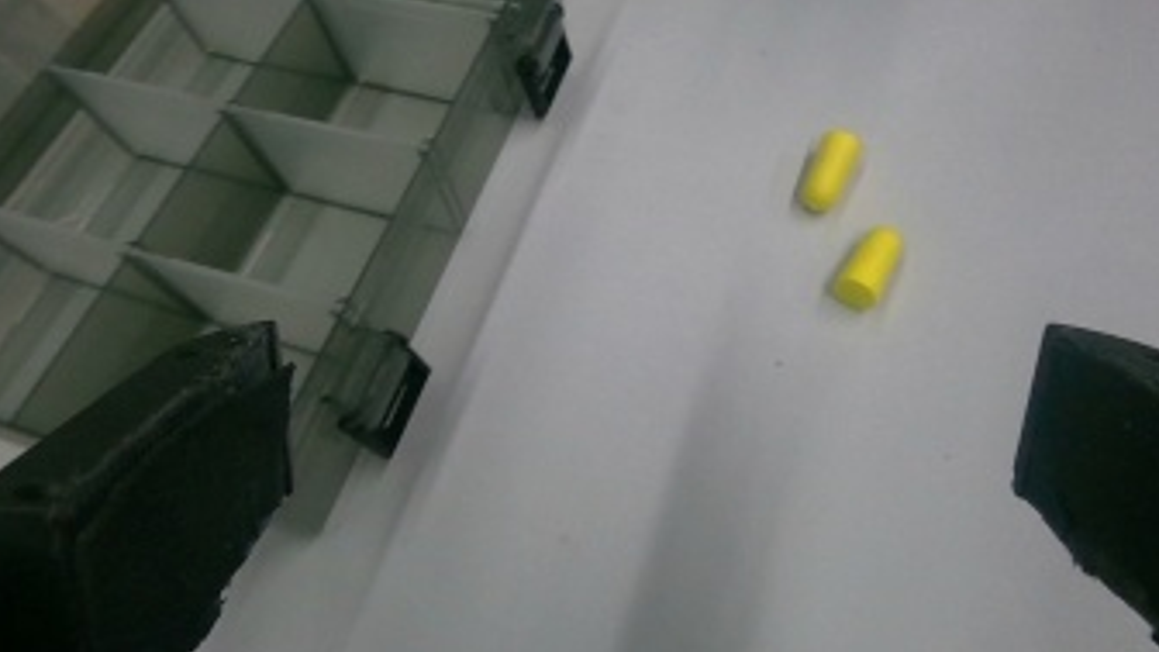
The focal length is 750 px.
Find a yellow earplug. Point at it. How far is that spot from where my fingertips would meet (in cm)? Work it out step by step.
Where the fingertips would meet: at (650, 350), depth ≈ 11.4 cm
Yellow earplug: at (864, 281), depth ≈ 20.1 cm
Ahead = object depth - fingertip depth = 20.1 - 11.4 = 8.7 cm
Right of the fingertips ≈ 6.5 cm
Down from the fingertips ≈ -1.3 cm
Distance = √(ahead² + right² + down²) = √(8.7² + 6.5² + (-1.3)²) = 10.9 cm
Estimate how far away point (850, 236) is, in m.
0.222
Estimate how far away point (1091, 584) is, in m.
0.176
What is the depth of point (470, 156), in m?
0.221
